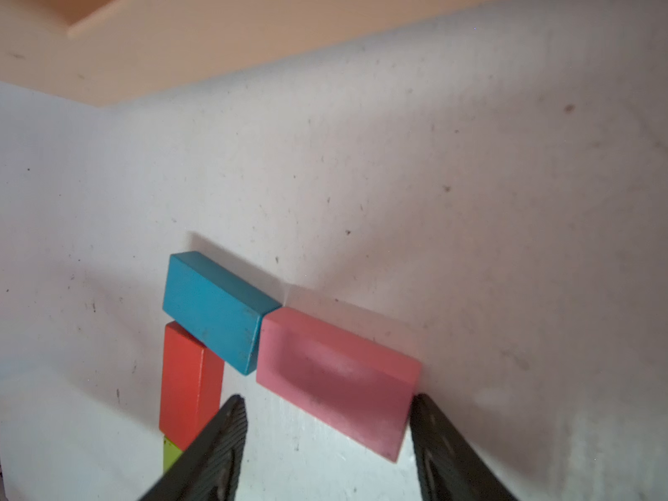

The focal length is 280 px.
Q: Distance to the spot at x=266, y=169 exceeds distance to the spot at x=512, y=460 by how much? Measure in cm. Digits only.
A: 2.8
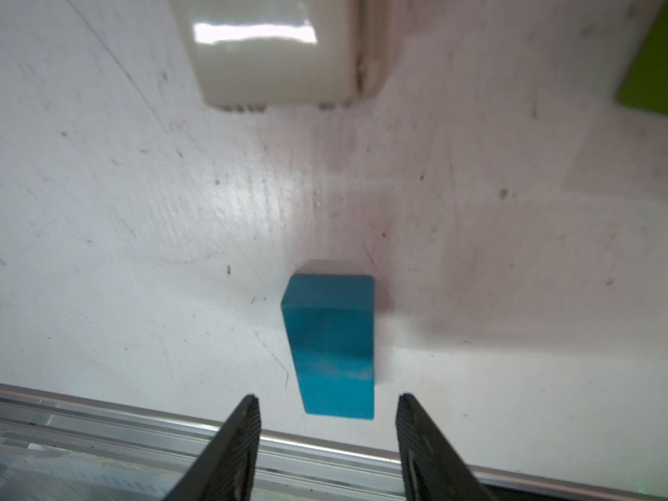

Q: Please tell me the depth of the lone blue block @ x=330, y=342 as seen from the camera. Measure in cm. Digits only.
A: 9.4
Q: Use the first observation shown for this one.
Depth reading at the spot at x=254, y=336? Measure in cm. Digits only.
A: 11.8
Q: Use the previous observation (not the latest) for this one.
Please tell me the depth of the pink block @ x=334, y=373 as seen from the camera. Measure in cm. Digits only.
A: 10.1
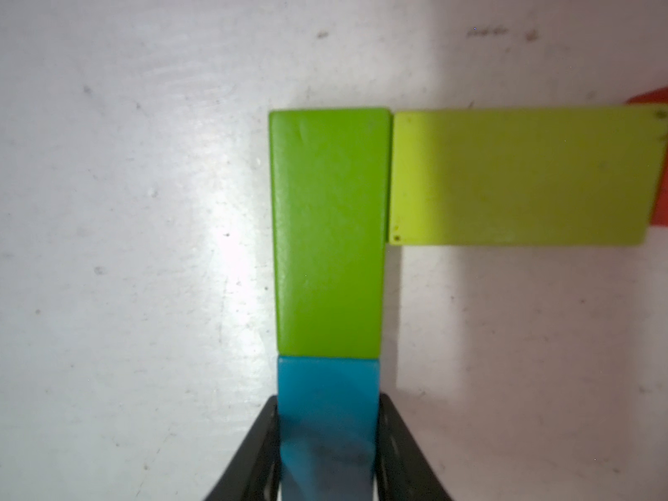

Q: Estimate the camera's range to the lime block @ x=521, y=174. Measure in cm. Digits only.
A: 6.7
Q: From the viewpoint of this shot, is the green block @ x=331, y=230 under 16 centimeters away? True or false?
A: True
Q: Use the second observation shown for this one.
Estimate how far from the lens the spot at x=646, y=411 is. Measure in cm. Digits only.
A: 11.7
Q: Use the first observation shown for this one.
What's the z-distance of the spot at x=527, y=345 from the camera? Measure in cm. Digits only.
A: 8.7
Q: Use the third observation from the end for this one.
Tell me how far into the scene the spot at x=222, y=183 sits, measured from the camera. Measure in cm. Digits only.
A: 13.2
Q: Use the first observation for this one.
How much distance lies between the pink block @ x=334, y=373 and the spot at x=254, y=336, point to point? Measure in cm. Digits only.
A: 3.8
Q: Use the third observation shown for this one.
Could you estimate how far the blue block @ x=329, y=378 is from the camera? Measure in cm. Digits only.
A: 7.9
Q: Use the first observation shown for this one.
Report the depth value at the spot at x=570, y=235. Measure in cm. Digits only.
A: 7.9
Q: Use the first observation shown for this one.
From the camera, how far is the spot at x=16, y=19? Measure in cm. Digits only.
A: 7.9
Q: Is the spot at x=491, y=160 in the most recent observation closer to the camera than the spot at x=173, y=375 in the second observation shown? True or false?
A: True
